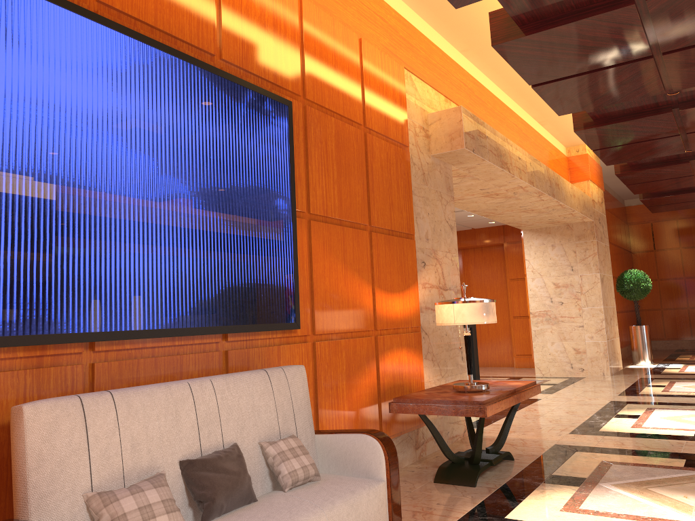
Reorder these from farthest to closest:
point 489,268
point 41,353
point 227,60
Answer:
point 489,268
point 227,60
point 41,353

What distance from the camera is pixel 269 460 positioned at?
2847 mm

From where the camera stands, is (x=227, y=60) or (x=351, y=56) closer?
(x=227, y=60)

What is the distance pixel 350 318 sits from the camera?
4.27m

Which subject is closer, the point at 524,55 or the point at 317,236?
the point at 317,236

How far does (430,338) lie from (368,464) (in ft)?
8.05

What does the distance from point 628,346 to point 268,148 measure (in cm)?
1362

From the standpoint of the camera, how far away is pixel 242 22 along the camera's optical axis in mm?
3640

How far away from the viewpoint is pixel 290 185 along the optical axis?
3.76 metres

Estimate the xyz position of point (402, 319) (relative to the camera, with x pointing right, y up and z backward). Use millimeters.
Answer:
(446, -682, -4913)

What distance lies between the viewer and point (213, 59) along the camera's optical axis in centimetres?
342

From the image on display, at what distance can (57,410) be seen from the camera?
2.14 m

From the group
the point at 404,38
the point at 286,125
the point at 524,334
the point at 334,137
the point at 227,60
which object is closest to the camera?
the point at 227,60

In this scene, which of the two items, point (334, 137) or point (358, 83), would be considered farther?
point (358, 83)

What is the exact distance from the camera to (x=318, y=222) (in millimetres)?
4072

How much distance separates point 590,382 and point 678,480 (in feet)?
19.6

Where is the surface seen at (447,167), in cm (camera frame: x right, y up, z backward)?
(104, 71, -623)

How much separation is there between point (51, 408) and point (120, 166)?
43.2 inches

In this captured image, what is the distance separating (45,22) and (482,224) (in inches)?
406

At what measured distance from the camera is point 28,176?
7.70 feet

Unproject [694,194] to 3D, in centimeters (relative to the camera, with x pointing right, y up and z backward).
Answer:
(675, 82, -1169)

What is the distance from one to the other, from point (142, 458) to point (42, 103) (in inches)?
57.9

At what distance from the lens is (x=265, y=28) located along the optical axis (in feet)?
12.5
